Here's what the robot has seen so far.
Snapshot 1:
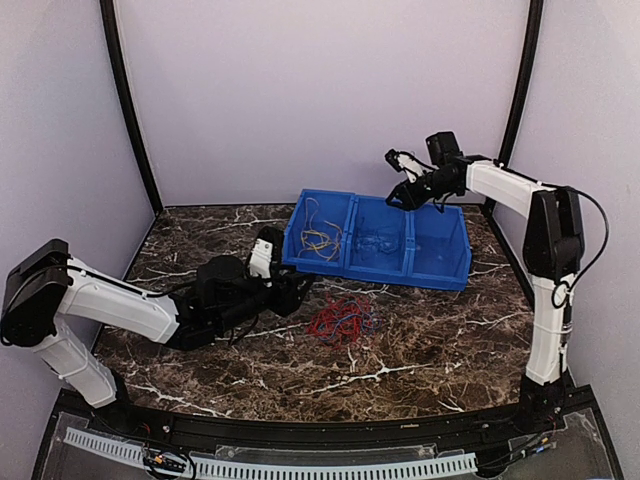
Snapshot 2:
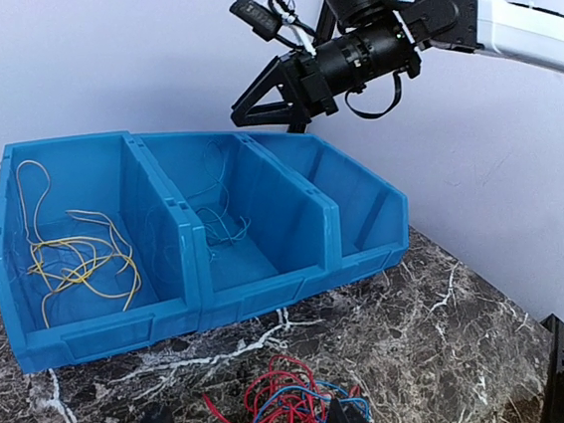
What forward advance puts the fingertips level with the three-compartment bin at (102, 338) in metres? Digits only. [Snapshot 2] 0.122
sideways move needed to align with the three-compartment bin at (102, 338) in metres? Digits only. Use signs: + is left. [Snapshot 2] +0.109
